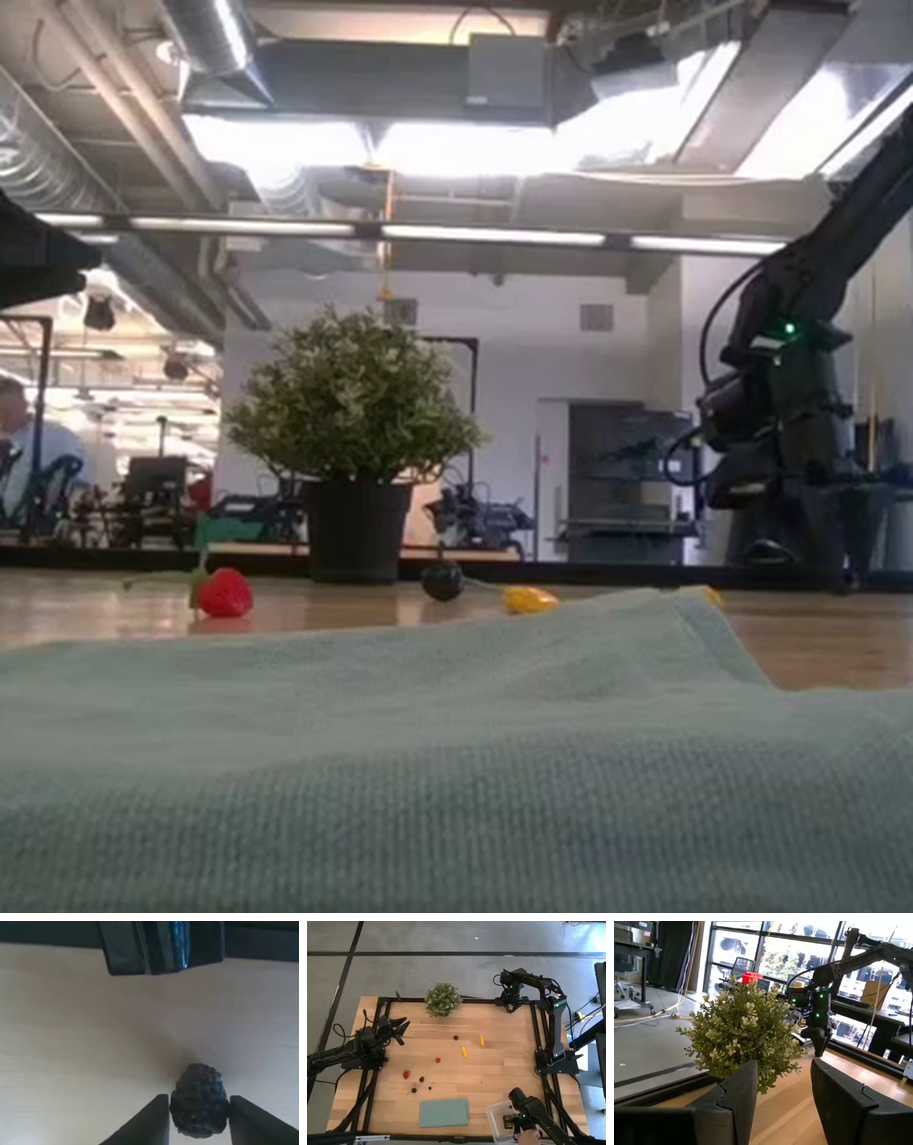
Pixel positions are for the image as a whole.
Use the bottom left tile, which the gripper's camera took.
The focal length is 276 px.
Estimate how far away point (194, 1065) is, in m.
0.11
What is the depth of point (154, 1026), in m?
0.10
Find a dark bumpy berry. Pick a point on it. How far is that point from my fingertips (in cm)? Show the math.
Where the fingertips would meet: pixel (204, 1114), depth ≈ 10.9 cm
Dark bumpy berry: pixel (200, 1100), depth ≈ 9.9 cm
Ahead = object depth - fingertip depth = 9.9 - 10.9 = -1.0 cm
Right of the fingertips ≈ -0.2 cm
Down from the fingertips ≈ -0.7 cm
Total distance = √(ahead² + right² + down²) = √((-1.0)² + (-0.2)² + (-0.7)²) = 1.2 cm
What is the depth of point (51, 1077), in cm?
10.9
